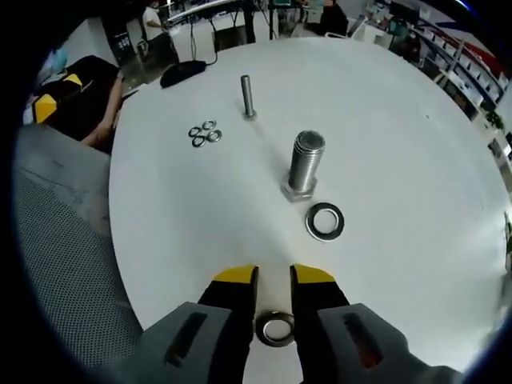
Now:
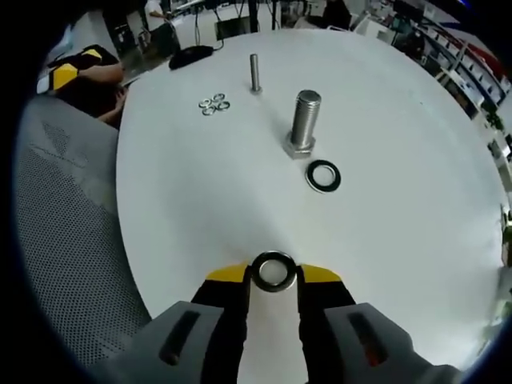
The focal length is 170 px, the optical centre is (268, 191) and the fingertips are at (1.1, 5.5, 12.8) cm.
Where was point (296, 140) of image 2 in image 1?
[295, 186]
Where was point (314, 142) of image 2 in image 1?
[315, 183]
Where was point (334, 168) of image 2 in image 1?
[336, 211]
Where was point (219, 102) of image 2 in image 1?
[209, 130]
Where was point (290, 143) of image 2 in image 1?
[289, 187]
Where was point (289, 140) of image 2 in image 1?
[287, 182]
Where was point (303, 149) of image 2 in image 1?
[303, 193]
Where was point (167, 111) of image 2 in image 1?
[157, 139]
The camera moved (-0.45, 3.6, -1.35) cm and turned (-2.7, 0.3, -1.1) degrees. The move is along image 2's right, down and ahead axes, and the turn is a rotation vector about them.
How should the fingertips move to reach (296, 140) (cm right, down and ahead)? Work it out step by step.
Match in image 1: (295, 186)
Lens distortion: small
Without the rotation = (295, 186) rotated by (2.7, -0.3, 1.1) degrees = (294, 178)
Disparity in y = 178 − 140 = 38 px
Pixels from centre = 178 − 191 = -13 px
Depth = (focal length × move down − pixels from centre × move ahead) ÷ disparity = (170 × 3.6 − (-13) × (-1.35)) ÷ 38 = (612 − 17.55) ÷ 38 = 594.45 ÷ 38 = 15.6 cm
Right of the camera ≈ 2.6 cm
Down from the camera ≈ -4.9 cm
From the fingertips = (right, down, depth) − fingertips = (2.6, -4.9, 15.6) − (1.1, 5.5, 12.8) = (1.5, -10.4, 2.8) cm
Would the fingertips close on that exact spot? no
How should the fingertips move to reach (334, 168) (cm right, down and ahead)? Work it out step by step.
Match in image 1: (336, 211)
Lens distortion: too large to triangulate
Depth ≈ 16.1 cm
Right of the camera ≈ 6.5 cm
Down from the camera ≈ -2.3 cm
From the fingertips = (right, down, depth) − fingertips = (6.5, -2.3, 16.1) − (1.1, 5.5, 12.8) = (5.4, -7.8, 3.3) cm
Would the fingertips close on that exact spot? no
